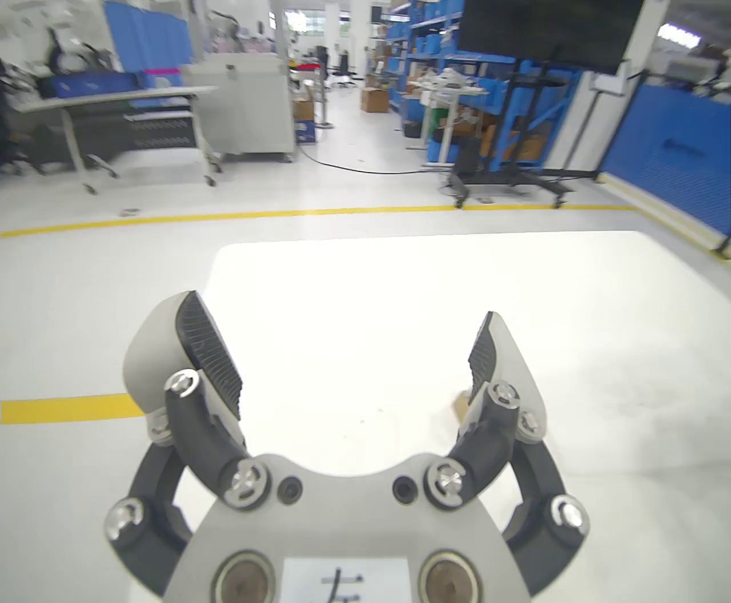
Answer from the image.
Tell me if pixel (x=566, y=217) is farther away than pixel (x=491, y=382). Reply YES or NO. YES.
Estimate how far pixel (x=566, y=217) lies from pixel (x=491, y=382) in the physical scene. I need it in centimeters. 278
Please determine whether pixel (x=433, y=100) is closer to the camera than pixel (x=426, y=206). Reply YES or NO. NO.
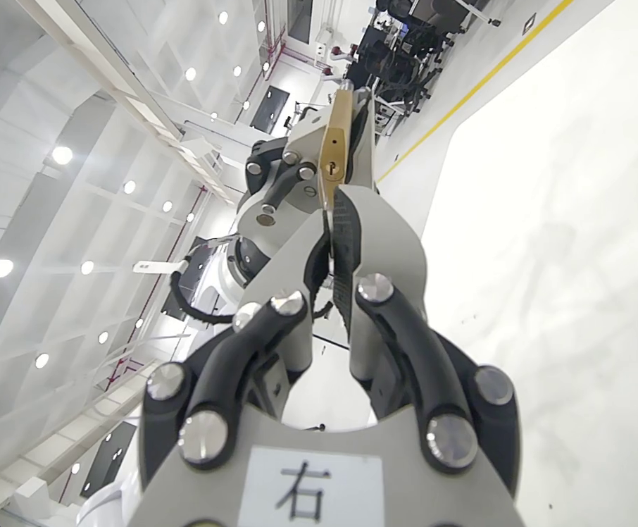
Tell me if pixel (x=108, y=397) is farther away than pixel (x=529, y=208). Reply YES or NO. YES.
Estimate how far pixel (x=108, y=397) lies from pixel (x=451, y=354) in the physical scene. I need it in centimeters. 692
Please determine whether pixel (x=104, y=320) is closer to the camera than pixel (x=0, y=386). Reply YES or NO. NO.
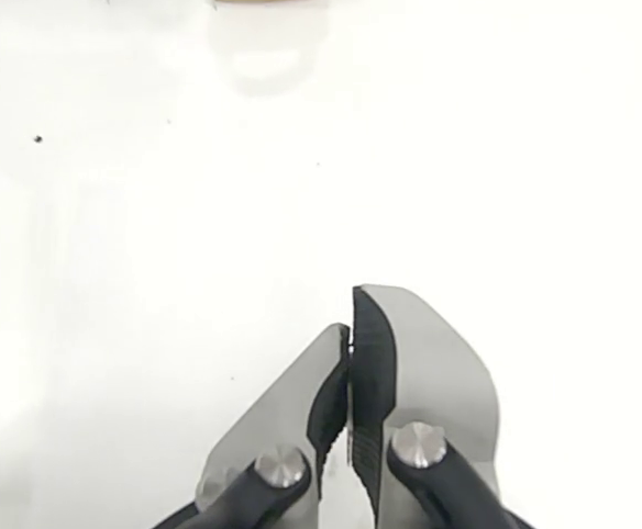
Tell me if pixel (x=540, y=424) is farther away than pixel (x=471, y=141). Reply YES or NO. NO.
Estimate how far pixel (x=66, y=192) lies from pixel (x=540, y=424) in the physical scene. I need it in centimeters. 18
